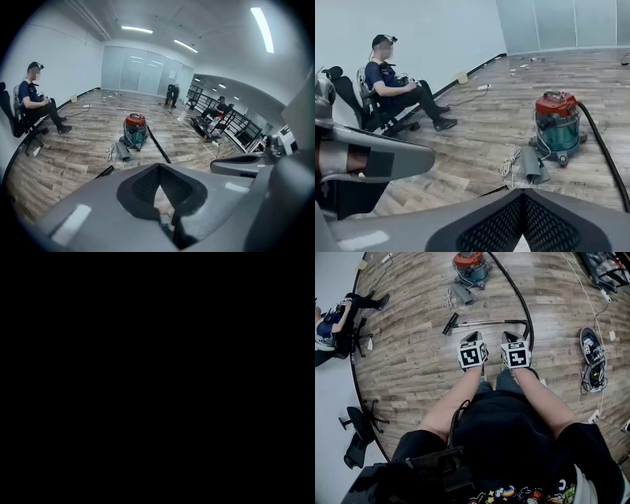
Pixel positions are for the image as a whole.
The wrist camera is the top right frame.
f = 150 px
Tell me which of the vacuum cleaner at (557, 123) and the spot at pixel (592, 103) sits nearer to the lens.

The vacuum cleaner at (557, 123).

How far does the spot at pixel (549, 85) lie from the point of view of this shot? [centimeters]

196.3 centimeters.

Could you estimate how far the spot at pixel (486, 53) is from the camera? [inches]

164.1 inches.

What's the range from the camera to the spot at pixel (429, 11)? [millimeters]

2714 millimeters.

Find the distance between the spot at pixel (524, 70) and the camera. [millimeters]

2881 millimeters.

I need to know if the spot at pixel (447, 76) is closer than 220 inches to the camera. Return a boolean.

True

